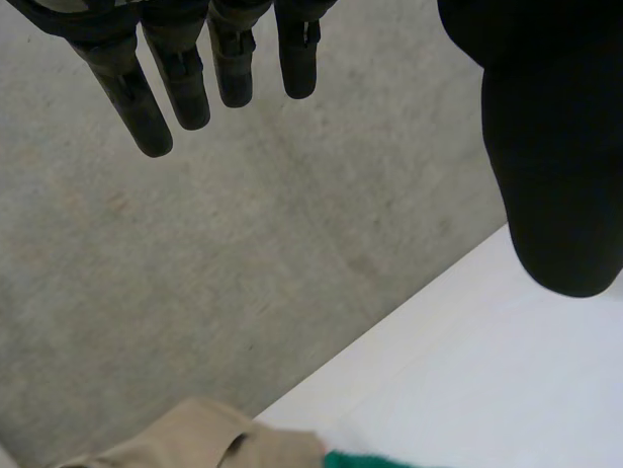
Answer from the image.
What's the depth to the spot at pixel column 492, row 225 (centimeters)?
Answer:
78.4
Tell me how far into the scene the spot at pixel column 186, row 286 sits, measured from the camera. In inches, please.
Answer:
24.8
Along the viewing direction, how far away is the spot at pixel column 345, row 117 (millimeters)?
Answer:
705
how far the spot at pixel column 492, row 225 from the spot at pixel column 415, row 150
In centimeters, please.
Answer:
21.9
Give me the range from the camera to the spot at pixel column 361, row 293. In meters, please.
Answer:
0.710
